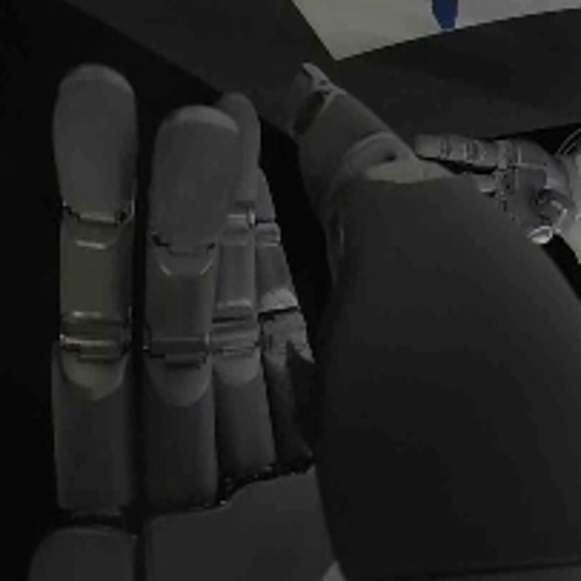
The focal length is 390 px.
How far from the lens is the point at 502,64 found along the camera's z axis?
0.368 m

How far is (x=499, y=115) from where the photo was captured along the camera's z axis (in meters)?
0.540

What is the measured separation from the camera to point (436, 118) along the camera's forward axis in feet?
1.792

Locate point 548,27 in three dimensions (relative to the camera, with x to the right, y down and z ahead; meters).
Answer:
(0.252, -0.207, 0.285)

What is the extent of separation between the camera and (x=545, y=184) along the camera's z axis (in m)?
0.321

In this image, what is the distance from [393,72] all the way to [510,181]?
0.536 ft

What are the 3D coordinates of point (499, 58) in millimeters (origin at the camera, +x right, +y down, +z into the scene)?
(233, -208, 356)

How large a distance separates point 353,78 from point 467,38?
13.2 cm

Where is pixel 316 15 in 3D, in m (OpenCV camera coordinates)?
(0.017, -0.176, 0.275)

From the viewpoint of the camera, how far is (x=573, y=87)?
1.385ft

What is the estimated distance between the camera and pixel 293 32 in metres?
0.305

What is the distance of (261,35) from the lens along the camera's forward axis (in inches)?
11.93

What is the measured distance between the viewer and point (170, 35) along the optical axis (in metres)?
0.286

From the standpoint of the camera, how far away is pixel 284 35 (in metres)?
0.307
